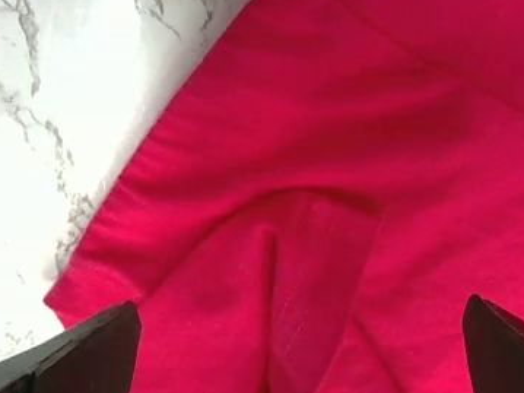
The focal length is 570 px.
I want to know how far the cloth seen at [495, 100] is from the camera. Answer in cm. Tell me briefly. Maybe 16.9 cm.
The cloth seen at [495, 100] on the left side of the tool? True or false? false
